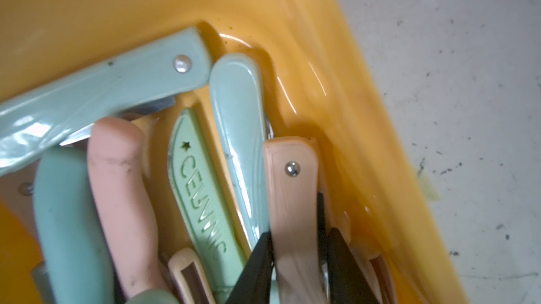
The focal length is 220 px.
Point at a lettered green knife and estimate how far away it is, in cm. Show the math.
Pixel: (202, 196)
Endpoints: (181, 215), (225, 200)
Size in the image = sqrt((225 - 181)**2 + (215 - 200)**2) = 46 px
Real size ~ 2.1 cm
Depth = focal length * real size / size in the image = 220 * 2.1 / 46 = 10.0 cm
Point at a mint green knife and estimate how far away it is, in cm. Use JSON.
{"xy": [237, 131], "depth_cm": 9.0}
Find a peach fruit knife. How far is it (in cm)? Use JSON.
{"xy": [292, 192], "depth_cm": 8.5}
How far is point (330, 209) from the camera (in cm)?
10.2
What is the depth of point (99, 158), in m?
0.081
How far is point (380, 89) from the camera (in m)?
0.099
